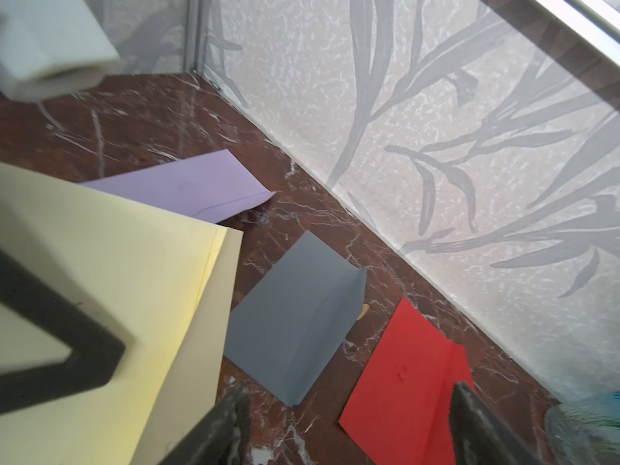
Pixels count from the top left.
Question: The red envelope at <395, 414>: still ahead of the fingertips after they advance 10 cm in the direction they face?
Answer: yep

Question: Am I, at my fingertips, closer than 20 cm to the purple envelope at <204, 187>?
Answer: nope

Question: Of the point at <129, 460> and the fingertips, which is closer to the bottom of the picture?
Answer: the point at <129, 460>

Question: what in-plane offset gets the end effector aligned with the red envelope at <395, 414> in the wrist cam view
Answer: 5.7 cm right, 24.4 cm down

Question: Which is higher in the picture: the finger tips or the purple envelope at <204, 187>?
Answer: the purple envelope at <204, 187>

